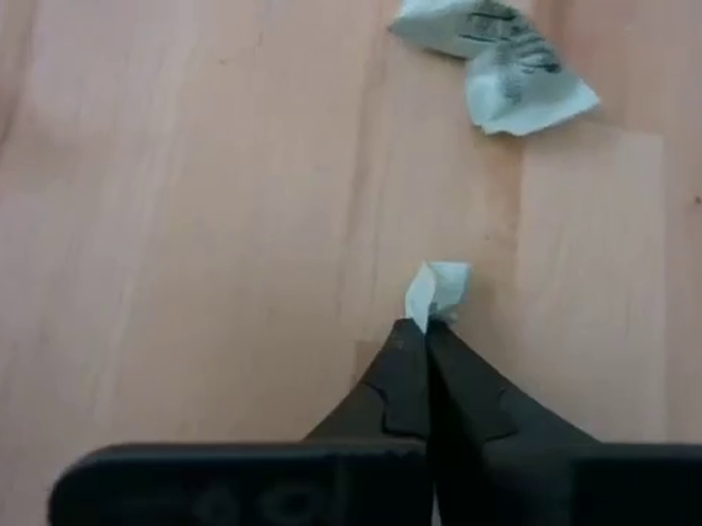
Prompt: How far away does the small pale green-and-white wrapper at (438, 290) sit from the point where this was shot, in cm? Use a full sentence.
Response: The estimated depth of the small pale green-and-white wrapper at (438, 290) from the camera is 9.7 cm.

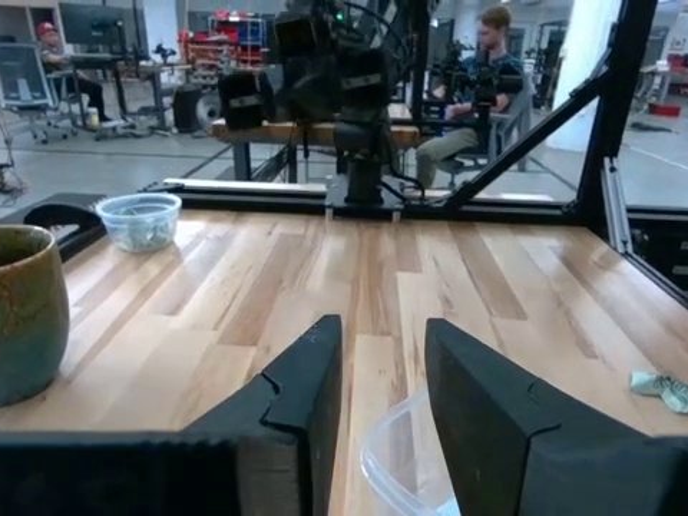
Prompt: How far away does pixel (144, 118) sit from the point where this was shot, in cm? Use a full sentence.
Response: The estimated depth of pixel (144, 118) from the camera is 483.2 cm.

